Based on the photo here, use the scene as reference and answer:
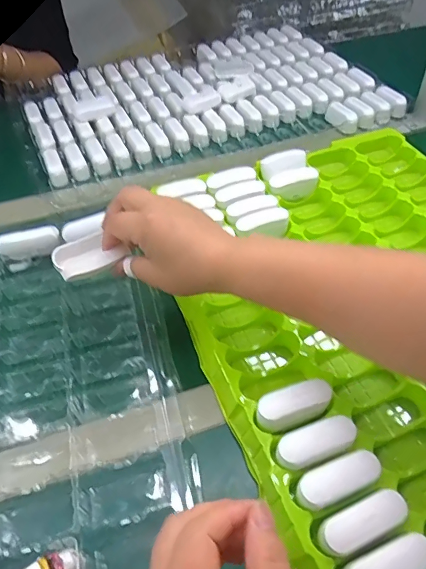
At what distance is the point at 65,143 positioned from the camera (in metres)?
0.64

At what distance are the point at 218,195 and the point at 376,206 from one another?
0.661 feet

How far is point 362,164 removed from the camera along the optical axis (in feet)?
1.98

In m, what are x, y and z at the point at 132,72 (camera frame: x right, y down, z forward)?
(-0.139, -0.363, 0.766)

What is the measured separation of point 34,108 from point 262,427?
0.61m

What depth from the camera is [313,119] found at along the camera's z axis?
706mm

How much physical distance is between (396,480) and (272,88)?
23.78 inches

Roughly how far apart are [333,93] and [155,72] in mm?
300

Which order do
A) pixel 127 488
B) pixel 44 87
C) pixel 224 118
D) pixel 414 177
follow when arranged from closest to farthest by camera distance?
pixel 127 488
pixel 414 177
pixel 224 118
pixel 44 87

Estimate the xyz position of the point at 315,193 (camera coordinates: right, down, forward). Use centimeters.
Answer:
(13.2, -11.8, 57.7)

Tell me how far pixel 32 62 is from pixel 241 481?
0.75 metres

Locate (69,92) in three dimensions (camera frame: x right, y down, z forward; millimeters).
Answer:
(-233, -313, 728)

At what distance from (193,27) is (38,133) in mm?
717

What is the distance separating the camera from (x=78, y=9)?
1.25 m

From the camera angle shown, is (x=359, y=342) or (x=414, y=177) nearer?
(x=359, y=342)

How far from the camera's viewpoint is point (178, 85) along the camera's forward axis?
71.6 cm

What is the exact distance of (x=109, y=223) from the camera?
396 mm

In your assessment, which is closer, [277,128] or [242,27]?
[277,128]

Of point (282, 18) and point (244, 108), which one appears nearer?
point (244, 108)

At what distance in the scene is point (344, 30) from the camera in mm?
1167

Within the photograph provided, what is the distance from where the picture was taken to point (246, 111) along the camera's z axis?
2.245 ft

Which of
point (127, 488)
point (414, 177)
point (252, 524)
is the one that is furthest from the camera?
point (414, 177)

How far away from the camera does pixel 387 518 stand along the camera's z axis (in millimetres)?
314
